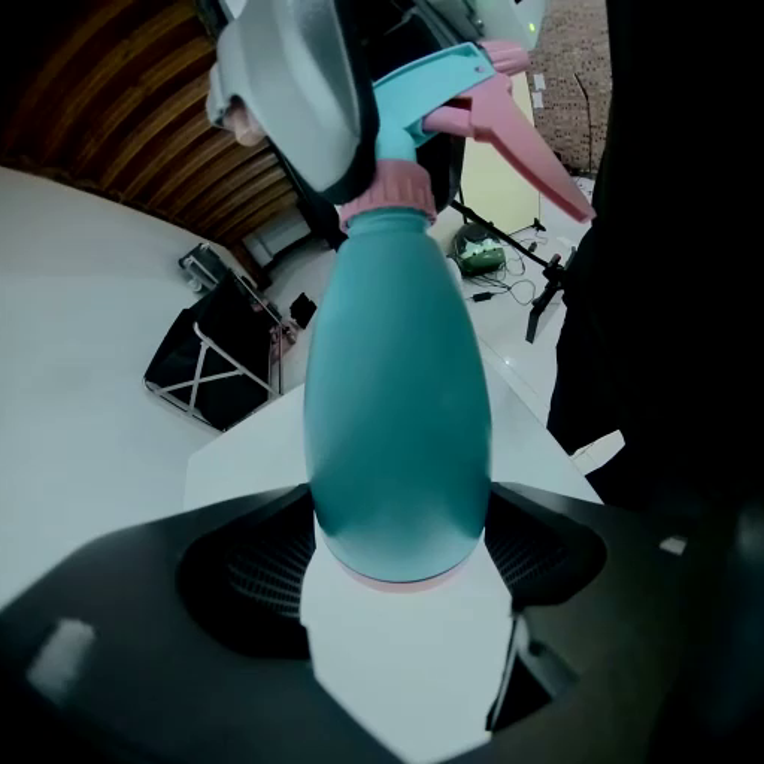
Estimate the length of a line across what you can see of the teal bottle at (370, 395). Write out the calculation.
Actual span ≈ 5.3 cm
Endpoints: (305, 395), (487, 395)
Span in pixels = 487 - 305 = 182 px
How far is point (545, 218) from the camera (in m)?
1.835
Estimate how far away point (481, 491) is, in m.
0.065
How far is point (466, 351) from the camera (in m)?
0.061
